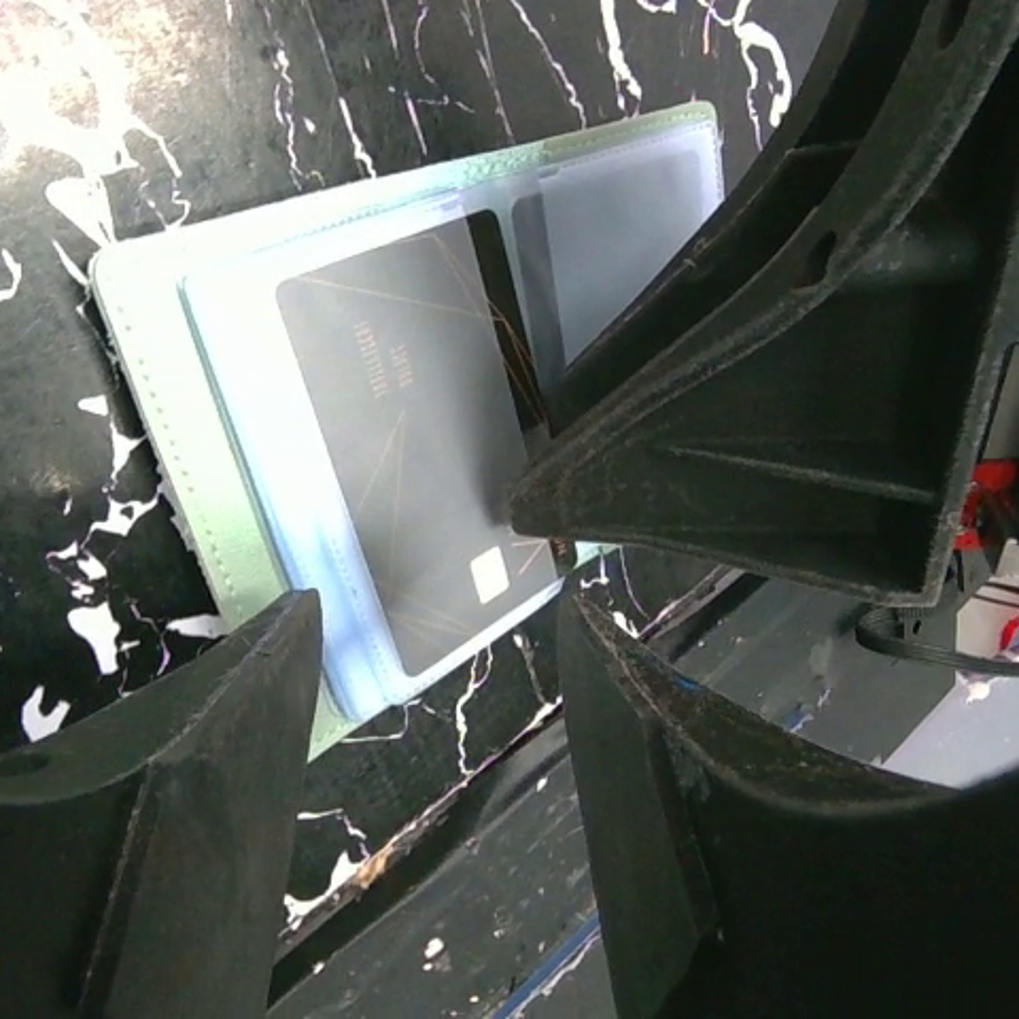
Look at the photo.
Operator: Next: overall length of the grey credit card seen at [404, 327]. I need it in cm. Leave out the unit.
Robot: 8.7
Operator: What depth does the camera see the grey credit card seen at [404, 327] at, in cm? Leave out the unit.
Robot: 16.8
